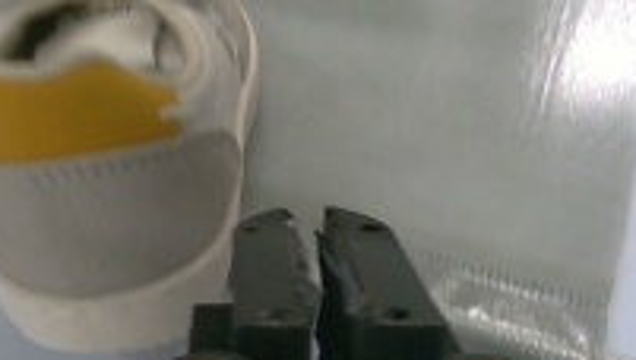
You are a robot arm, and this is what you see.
Let me know the depth of the spot at (422,77).
The spot at (422,77) sits about 246 millimetres away.
depth from camera for the spot at (276,235)
It's 95 millimetres away.
please estimate depth for the spot at (267,83)
The camera is 246 millimetres from the spot at (267,83).
Not the pixel distance, the real one: how far is the spot at (286,102) from the spot at (378,282)?
About 162 millimetres.
